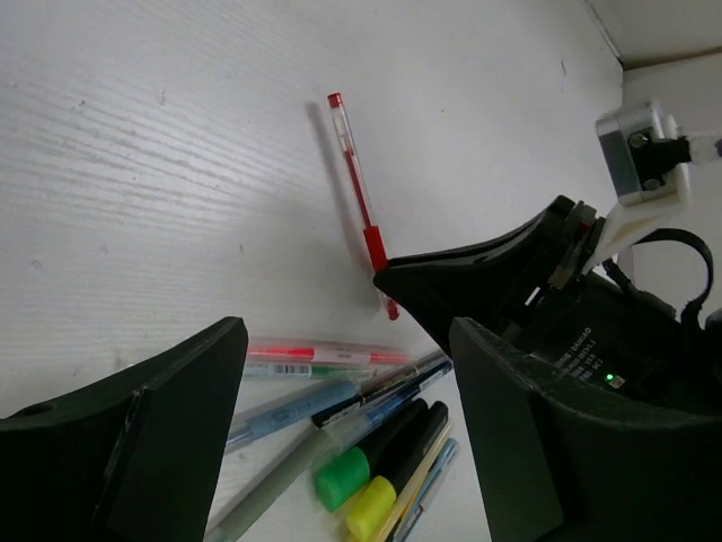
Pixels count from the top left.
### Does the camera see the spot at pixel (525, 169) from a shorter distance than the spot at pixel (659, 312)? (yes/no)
no

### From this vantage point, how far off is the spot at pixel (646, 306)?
around 0.193 m

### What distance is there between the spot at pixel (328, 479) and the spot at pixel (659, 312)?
around 0.195 m

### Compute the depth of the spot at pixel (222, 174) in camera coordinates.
around 0.225 m

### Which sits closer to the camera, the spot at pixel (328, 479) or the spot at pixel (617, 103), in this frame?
the spot at pixel (328, 479)

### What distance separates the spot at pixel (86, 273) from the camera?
around 0.182 m

